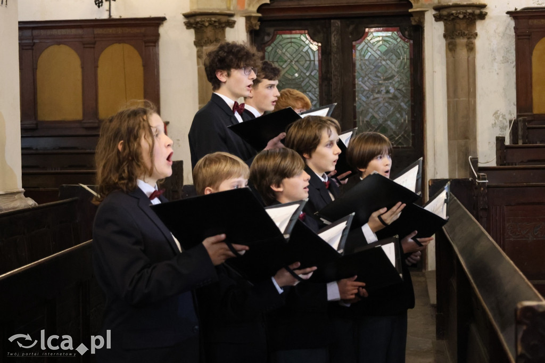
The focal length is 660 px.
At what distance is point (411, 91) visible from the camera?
8.05m

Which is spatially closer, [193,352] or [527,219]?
[193,352]

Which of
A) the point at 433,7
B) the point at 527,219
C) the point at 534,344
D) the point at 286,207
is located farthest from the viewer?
the point at 433,7

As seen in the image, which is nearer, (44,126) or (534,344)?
(534,344)

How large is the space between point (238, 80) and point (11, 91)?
10.3 ft

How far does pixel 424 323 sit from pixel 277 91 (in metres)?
2.51

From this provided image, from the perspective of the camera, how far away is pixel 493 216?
5.02m

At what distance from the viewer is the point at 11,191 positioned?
209 inches

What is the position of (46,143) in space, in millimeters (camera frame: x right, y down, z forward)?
(-2823, -474, 8211)

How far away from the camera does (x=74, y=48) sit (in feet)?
26.8

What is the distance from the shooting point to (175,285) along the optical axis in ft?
5.60

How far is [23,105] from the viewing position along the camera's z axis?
8219 mm

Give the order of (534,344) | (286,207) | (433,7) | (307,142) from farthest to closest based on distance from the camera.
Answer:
(433,7) → (307,142) → (286,207) → (534,344)

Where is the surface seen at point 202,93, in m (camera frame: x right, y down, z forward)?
(-0.84, -1.05, 7.88)

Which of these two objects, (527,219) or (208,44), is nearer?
(527,219)

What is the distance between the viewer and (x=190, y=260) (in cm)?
172

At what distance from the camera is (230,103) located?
121 inches

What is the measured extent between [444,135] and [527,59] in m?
1.27

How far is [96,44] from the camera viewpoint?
8.12 meters

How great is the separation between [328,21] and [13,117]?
4180 millimetres

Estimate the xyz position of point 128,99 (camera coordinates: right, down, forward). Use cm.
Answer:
(-177, -100, 807)

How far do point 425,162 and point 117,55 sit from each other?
3974mm

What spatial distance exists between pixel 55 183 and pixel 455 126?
176 inches
